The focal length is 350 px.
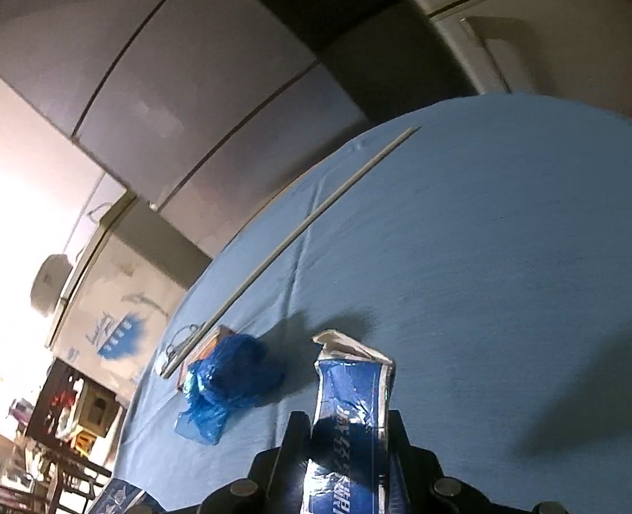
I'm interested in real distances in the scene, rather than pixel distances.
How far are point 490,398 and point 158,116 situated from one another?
81.5 cm

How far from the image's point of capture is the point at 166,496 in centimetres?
31.0

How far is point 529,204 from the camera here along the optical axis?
0.241 metres

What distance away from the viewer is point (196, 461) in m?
0.315

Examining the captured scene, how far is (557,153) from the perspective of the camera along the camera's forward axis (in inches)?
10.04

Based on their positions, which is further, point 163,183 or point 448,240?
point 163,183

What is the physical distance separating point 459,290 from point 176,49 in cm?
71.7

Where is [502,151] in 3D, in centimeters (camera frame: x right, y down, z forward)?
(18.5, -11.7, 31.3)

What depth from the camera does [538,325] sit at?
17.3cm

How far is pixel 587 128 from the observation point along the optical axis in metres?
0.247

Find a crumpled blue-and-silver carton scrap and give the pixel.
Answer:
[349, 438]

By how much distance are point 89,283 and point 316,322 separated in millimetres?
1170

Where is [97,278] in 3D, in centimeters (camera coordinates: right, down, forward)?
(-80.4, 4.0, 111.6)

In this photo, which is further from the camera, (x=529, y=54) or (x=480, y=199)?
(x=529, y=54)

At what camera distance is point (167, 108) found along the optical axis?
2.269ft

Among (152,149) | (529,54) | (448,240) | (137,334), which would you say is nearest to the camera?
(448,240)

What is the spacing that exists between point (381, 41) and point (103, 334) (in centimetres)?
161.7

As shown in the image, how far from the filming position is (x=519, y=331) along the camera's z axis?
0.180 metres
